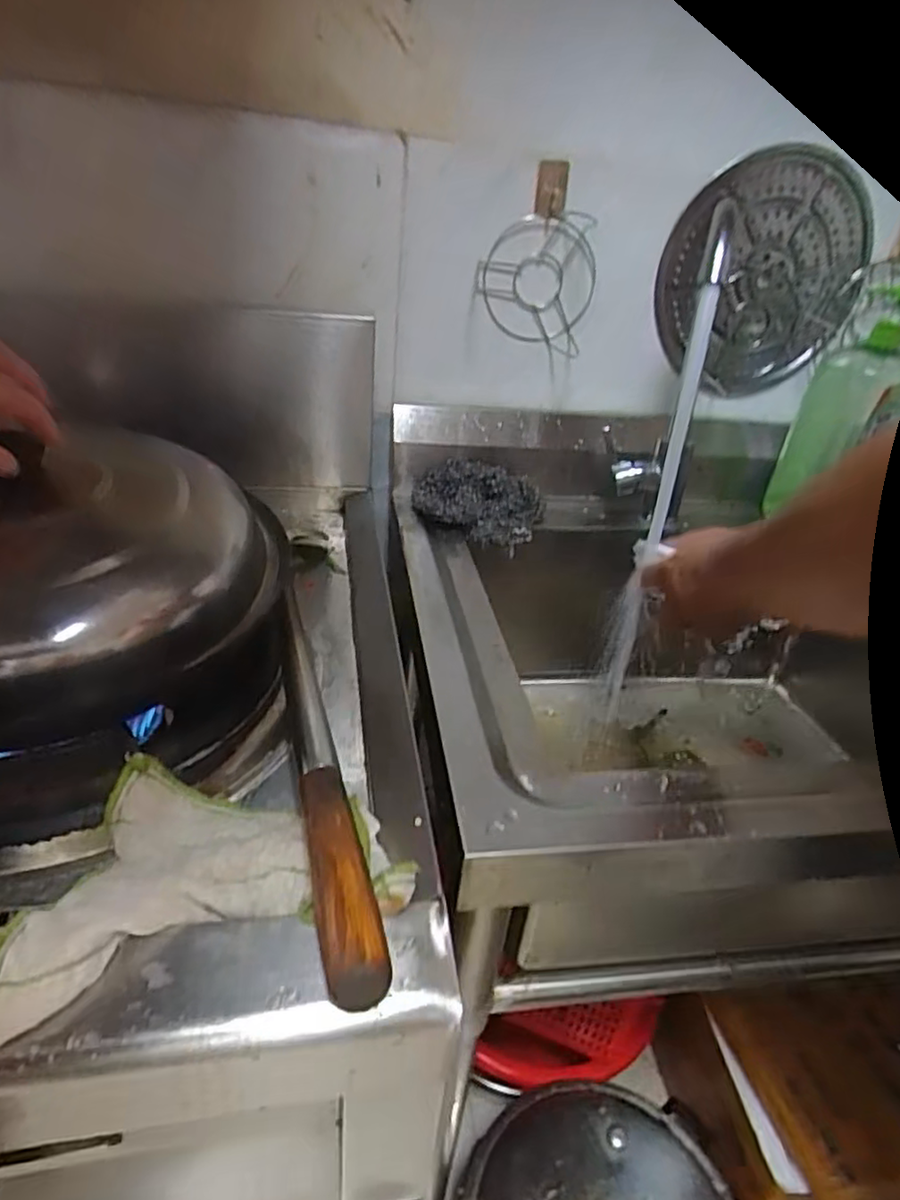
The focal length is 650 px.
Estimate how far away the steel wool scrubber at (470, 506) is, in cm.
78.4
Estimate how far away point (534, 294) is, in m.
0.750
